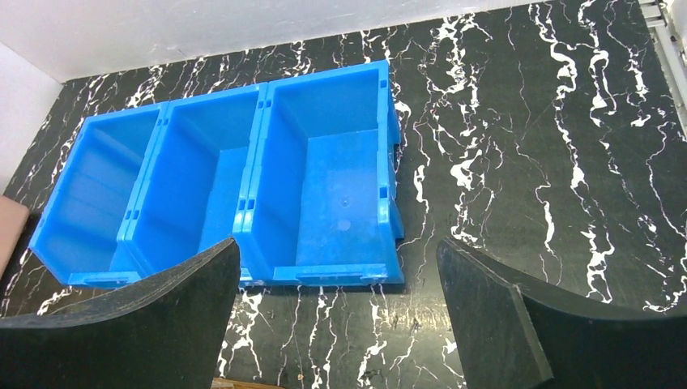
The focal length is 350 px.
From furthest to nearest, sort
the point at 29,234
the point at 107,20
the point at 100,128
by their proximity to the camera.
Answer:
the point at 107,20, the point at 29,234, the point at 100,128

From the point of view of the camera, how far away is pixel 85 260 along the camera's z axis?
0.49m

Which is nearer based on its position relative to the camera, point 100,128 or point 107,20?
point 100,128

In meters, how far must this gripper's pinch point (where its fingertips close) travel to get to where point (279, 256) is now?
0.27

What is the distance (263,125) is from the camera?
1.353 ft

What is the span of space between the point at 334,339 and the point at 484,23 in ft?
1.66

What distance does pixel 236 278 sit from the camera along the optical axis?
14.1cm

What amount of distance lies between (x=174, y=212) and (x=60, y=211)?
157 millimetres

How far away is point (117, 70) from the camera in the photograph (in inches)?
30.40

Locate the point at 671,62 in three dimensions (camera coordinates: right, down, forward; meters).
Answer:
(0.403, -0.167, 0.429)

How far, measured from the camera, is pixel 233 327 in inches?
17.15

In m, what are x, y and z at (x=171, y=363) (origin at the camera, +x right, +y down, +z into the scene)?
(-0.043, 0.041, 0.087)

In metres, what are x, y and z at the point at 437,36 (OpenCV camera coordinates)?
(0.148, -0.256, 0.552)

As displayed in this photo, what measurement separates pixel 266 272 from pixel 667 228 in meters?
0.42

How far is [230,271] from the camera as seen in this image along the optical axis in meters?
0.14

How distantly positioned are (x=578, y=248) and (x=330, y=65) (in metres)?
0.45

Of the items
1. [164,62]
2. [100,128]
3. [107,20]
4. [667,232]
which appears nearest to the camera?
[667,232]

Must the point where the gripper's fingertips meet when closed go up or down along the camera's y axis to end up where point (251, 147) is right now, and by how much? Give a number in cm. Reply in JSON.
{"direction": "up", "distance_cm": 7.5}

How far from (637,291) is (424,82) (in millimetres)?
360

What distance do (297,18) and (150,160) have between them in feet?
1.17

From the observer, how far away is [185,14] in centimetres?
63.2

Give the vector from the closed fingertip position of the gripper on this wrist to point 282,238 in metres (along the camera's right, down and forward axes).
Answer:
(-0.066, 0.030, 0.268)

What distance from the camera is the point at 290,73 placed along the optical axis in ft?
2.00

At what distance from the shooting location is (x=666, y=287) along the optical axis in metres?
0.33

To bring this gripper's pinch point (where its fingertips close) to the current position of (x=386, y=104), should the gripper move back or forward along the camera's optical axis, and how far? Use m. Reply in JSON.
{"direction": "forward", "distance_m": 0.227}

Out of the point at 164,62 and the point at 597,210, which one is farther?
the point at 164,62

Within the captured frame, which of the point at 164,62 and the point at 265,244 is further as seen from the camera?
the point at 164,62
